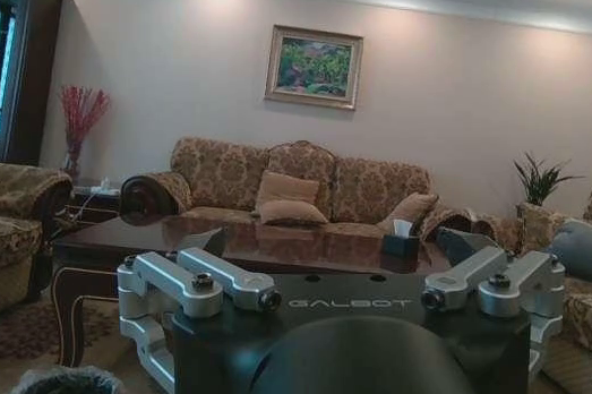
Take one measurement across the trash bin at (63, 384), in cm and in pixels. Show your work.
Real size ~ 23.9 cm
Endpoints: (17, 384), (121, 384)
Apparent size = 121 - 17 = 104 px
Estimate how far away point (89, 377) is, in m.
1.179
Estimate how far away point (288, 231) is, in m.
2.353
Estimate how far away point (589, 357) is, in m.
1.761
